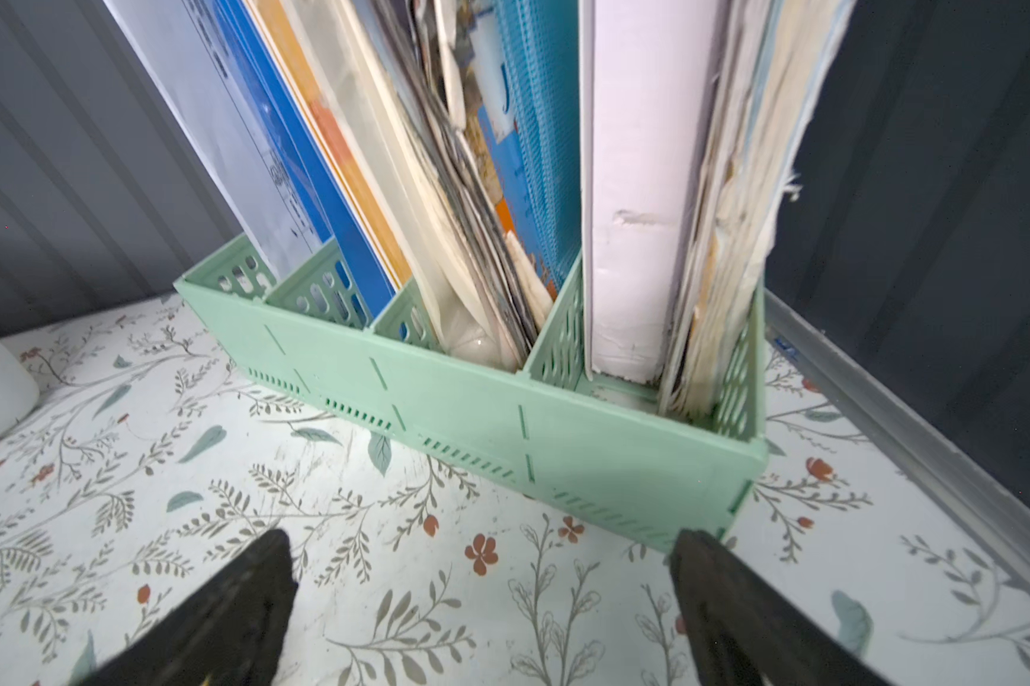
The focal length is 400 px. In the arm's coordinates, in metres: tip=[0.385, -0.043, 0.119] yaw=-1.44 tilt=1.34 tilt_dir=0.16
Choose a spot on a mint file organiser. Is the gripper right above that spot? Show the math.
Mint file organiser: pixel (493, 419)
Going straight down, the gripper lands at: (530, 674)
Offset right in the picture: about -0.006 m
Offset up in the picture: about 0.073 m
Picture right, in the arm's axes = (cos(yaw), sin(yaw)) = (cos(-1.44), sin(-1.44)) = (0.130, -0.991)
Picture up, in the arm's axes = (-sin(yaw), cos(yaw)) = (0.991, 0.130)
Move = offset right * picture right + offset up * picture up = -0.006 * (0.130, -0.991) + 0.073 * (0.991, 0.130) = (0.072, 0.015) m
Goal = tip + move = (0.385, -0.043) + (0.072, 0.015) = (0.457, -0.028) m
Distance to move = sqrt(0.072^2 + 0.015^2) = 0.074 m
Lined up (within 0.02 m)? 0.074 >= 0.02, so no
